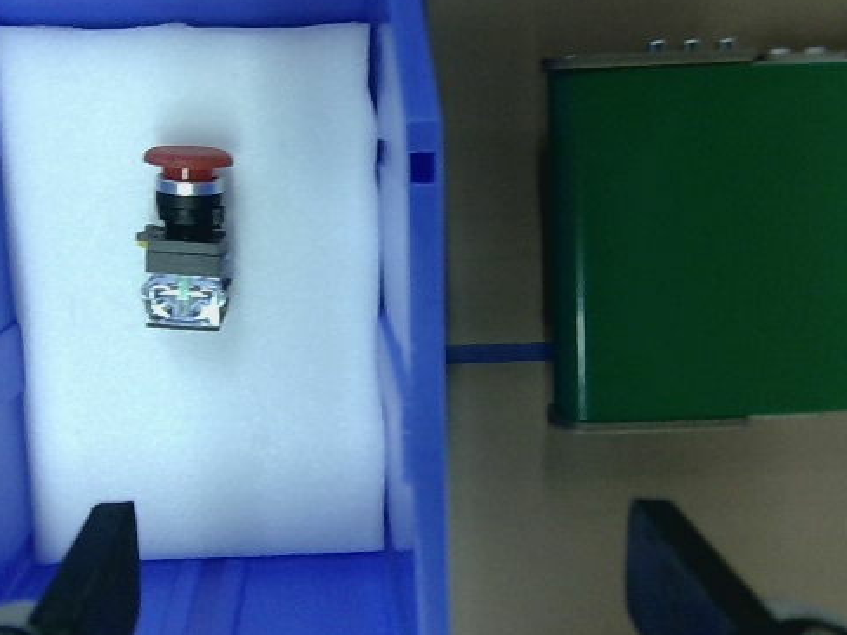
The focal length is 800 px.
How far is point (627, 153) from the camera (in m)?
0.329
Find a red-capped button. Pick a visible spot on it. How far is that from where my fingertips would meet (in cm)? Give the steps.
Where the fingertips would meet: pixel (389, 517), depth ≈ 16.0 cm
Red-capped button: pixel (186, 163), depth ≈ 33.3 cm
Ahead = object depth − fingertip depth = 33.3 − 16.0 = 17.3 cm
Right of the fingertips ≈ -7.1 cm
Down from the fingertips ≈ -8.4 cm
Distance = √(ahead² + right² + down²) = √(17.3² + (-7.1)² + (-8.4)²) = 20.5 cm
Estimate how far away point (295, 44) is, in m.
0.357
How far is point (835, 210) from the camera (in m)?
0.334
